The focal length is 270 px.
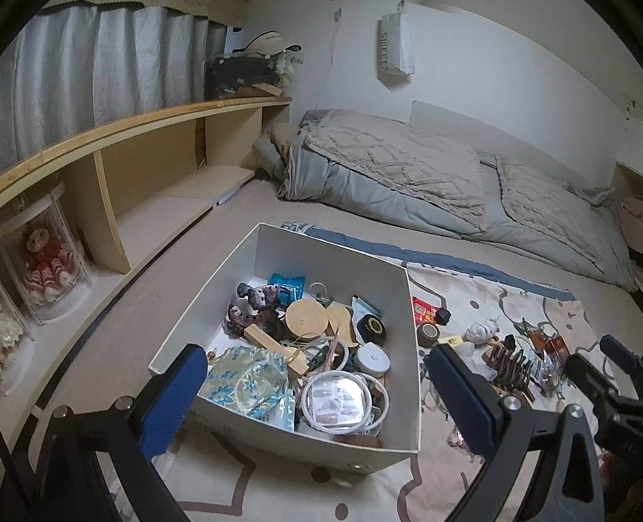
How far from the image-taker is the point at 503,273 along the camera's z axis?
0.62 metres

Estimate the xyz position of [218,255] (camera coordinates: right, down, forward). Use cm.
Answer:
(-22.2, -1.2, 54.1)

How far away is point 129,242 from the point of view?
1.614 ft

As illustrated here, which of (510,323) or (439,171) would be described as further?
(439,171)

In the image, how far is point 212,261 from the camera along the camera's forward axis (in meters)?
0.52

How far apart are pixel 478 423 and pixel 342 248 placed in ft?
1.23

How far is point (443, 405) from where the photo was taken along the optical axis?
323 mm

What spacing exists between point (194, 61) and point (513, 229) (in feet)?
4.51

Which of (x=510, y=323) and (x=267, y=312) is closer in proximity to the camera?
(x=267, y=312)

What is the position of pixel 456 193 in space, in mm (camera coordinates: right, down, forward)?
(464, -234, 805)

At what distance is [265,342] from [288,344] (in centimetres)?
5.7

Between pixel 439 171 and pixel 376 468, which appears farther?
pixel 439 171

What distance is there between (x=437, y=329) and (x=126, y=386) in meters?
0.52

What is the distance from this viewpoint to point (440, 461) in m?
0.25

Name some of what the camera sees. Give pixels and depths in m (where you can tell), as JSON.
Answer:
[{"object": "clear nail case", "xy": [344, 400]}, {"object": "floral pouch", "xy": [244, 382], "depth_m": 0.234}, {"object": "round wooden lid", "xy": [302, 318], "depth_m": 0.389}, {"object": "white open box", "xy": [318, 443], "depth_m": 0.183}]

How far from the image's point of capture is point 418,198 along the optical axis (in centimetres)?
81.5

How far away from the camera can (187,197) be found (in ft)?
2.32

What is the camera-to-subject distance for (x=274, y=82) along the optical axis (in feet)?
2.85
